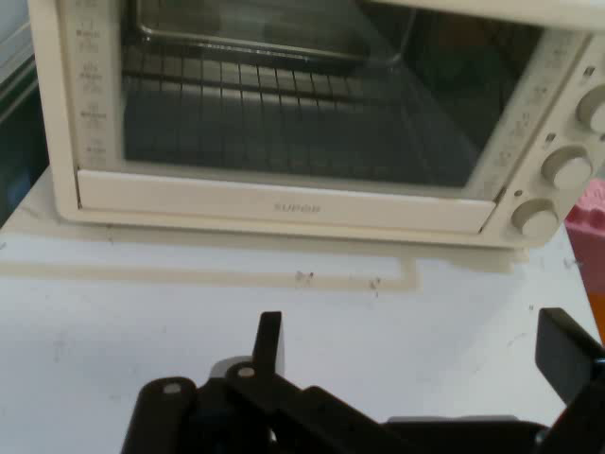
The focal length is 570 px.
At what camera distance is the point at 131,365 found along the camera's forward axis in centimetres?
42.7

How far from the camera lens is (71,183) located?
45.5 cm

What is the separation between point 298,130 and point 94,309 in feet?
0.718

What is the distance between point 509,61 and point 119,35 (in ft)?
0.919

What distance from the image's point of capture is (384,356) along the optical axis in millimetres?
468

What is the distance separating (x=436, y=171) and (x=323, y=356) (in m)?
0.187

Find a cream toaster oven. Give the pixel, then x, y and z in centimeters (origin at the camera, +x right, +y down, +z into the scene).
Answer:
[285, 202], at (-1.5, -2.0, 48.7)

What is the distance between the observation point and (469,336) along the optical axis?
0.501 metres

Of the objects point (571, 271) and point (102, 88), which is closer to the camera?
point (102, 88)

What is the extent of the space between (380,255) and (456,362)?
0.124m

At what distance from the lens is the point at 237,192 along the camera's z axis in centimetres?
47.4

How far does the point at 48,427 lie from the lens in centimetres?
38.4

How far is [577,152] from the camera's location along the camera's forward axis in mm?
469

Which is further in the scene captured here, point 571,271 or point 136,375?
point 571,271

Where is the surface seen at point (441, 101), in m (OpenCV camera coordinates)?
(0.113, -0.102, 0.468)

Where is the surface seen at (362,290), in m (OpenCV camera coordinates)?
(0.054, 0.058, 0.515)

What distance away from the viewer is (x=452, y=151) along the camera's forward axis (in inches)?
19.39
